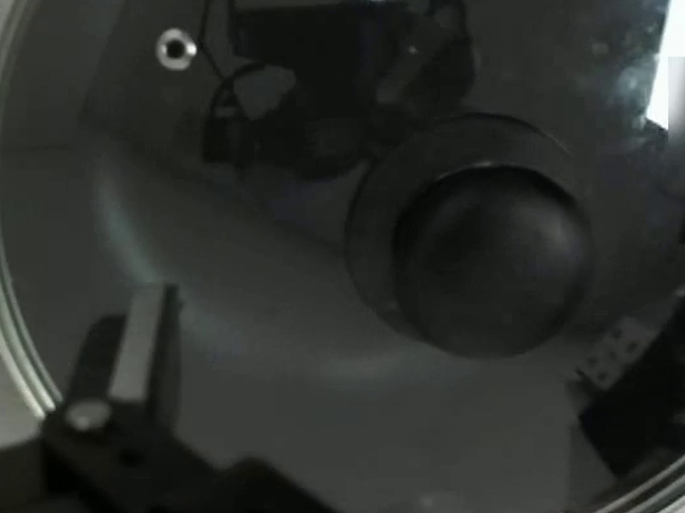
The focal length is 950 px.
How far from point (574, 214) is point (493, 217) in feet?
0.062

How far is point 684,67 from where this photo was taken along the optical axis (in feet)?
0.881

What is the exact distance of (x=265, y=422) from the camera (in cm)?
34.5

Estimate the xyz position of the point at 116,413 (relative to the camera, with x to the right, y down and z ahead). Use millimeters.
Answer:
(-28, 19, 115)

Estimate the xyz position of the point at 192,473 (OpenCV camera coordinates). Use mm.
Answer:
(-16, 24, 103)

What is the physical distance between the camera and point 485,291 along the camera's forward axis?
0.219 m

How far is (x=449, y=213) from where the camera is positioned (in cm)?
21.7

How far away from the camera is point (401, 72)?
0.839 feet

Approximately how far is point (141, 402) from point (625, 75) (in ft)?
0.626

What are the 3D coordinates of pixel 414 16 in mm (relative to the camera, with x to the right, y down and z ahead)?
(19, -65, 254)

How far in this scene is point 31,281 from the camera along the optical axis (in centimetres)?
26.8

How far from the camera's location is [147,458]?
0.107 metres

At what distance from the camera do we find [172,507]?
9.3 cm

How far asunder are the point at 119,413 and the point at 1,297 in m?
0.153

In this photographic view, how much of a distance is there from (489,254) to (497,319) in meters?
0.016

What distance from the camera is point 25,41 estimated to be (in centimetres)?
23.4
